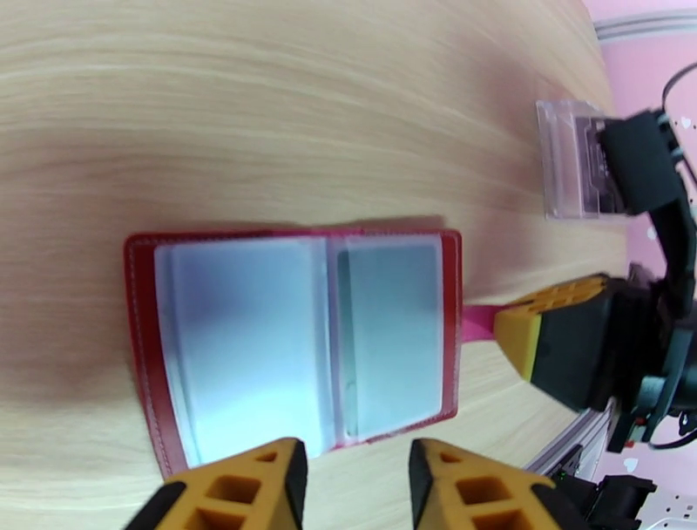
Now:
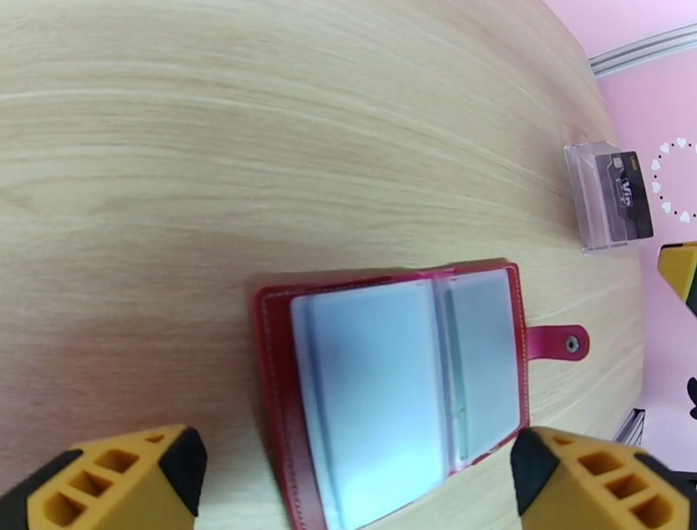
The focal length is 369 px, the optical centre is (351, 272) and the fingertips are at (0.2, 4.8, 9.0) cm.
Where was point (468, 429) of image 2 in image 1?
[358, 406]
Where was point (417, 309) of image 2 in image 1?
[299, 269]
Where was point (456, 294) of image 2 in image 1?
[355, 256]
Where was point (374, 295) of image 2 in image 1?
[245, 250]
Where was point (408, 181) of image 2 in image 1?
[295, 130]
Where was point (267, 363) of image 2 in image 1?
[131, 306]
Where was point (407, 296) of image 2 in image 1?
[286, 254]
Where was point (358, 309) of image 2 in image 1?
[224, 264]
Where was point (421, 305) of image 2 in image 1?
[304, 265]
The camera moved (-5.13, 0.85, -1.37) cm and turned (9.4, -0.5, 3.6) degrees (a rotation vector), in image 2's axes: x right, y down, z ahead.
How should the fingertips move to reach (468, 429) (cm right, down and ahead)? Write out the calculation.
Same point in image 1: (358, 406)
Lens distortion: too large to triangulate
Estimated depth: about 16.0 cm
Right of the camera: about 5.7 cm
Down from the camera: about 7.6 cm
Offset = (right, down, depth) - fingertips = (5.7, 7.6, 16.0) - (0.2, 4.8, 9.0) = (5.5, 2.8, 7.0) cm
If I closed now, would that point be between the fingertips? no
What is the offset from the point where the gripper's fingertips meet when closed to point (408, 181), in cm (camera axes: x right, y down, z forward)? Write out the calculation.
Same point in image 1: (295, 130)
Lens distortion: small
Without the rotation = (295, 130) rotated by (-9.4, 0.5, -3.6) degrees = (294, 199)
Shift in x = 294 - 408 = -114 px
Pixels from centre = 294 - 351 = -57 px
Depth = (focal length * move right - pixels from centre * move ahead) / shift = (369 * (-5.13) - (-57) * (-1.37)) / (-114) = (-1892.97 - 78.09) / (-114) = -1971.06 / (-114) = 17.3 cm
Right of the camera = (x - centre x) * depth / focal length = (408 - 351) * 17.3 / 369 = 2.7 cm
Down from the camera = (y - centre y) * depth / focal length = (181 - 272) * 17.3 / 369 = -4.3 cm
Offset = (right, down, depth) - fingertips = (2.7, -4.3, 17.3) - (0.2, 4.8, 9.0) = (2.5, -9.1, 8.3) cm
If I closed now, would that point be between the fingertips? no
